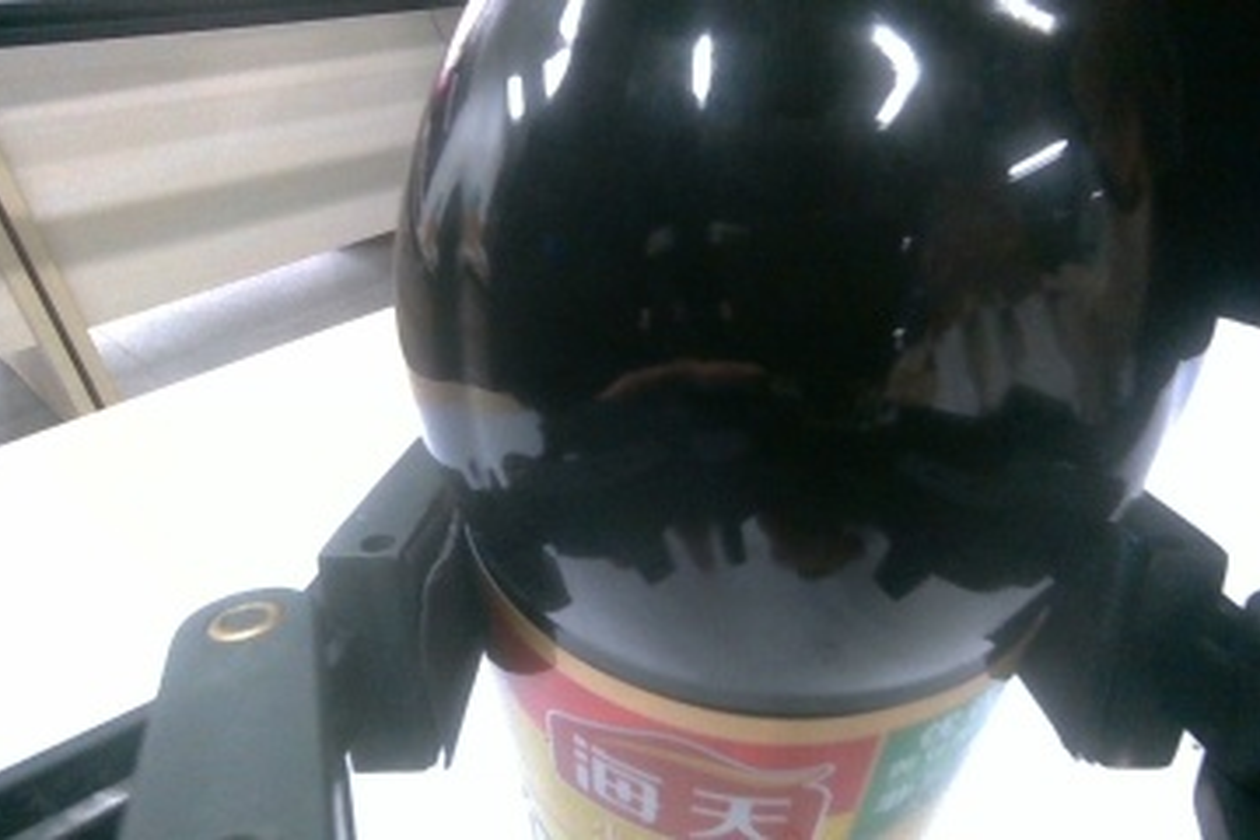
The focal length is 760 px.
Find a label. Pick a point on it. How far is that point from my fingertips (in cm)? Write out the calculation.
Where the fingertips would meet: pixel (726, 471), depth: about 11.4 cm
Label: pixel (649, 764), depth: about 7.3 cm
Forward = object depth - fingertip depth = 7.3 - 11.4 = -4.1 cm
Right of the fingertips: about -1.1 cm
Down from the fingertips: about 2.5 cm
Distance = sqrt(forward^2 + right^2 + down^2) = sqrt((-4.1)^2 + (-1.1)^2 + 2.5^2) = 4.9 cm
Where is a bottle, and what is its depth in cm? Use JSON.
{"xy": [803, 334], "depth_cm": 4.7}
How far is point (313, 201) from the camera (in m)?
1.391
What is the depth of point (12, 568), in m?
0.233
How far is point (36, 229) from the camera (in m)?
1.083
